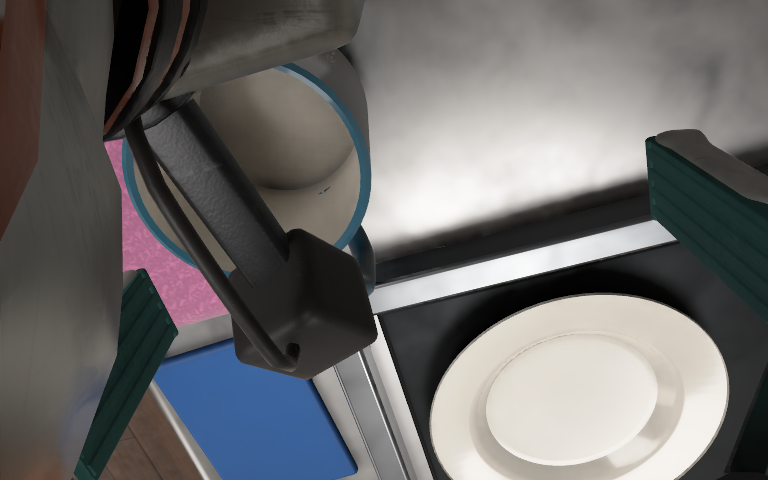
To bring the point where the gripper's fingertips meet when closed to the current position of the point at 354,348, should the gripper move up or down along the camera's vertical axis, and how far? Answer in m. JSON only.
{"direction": "down", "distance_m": 0.024}

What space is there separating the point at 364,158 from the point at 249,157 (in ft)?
0.354

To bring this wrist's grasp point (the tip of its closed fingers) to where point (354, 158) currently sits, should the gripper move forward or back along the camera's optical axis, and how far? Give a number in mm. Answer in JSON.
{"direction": "forward", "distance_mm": 108}

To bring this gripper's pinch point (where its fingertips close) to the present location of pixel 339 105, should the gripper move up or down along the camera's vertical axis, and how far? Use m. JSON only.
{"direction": "up", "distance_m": 0.047}

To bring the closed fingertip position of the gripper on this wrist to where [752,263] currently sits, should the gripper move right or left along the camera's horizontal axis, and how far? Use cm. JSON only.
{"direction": "right", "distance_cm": 7.2}

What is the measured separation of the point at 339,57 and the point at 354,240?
3.41 inches

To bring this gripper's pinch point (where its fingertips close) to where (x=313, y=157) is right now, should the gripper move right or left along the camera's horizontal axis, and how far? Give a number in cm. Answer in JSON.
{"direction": "left", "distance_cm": 3.9}

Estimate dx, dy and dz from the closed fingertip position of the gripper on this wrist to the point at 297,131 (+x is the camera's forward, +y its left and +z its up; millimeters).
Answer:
(123, 46, 54)

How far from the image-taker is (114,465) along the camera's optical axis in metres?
1.697

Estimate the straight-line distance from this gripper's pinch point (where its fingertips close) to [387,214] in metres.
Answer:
0.152

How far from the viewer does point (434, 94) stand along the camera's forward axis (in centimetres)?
29.4

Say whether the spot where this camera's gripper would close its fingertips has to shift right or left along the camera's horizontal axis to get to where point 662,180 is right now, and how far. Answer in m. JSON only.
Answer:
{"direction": "right", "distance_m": 0.069}

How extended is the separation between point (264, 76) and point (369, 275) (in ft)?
0.352

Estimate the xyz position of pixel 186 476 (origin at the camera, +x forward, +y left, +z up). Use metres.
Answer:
(1.722, 0.571, -0.684)

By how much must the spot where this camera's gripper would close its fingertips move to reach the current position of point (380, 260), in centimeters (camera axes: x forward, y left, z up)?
(16.4, 0.5, -1.1)

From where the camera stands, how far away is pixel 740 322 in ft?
1.160

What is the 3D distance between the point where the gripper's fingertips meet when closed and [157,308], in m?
0.073

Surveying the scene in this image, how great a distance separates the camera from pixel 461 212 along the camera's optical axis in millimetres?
324

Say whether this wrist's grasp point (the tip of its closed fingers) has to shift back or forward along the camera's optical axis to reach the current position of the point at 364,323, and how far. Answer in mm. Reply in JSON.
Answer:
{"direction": "back", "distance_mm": 43}

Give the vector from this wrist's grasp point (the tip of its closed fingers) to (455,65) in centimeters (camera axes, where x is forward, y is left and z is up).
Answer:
(11.6, -3.2, 8.5)
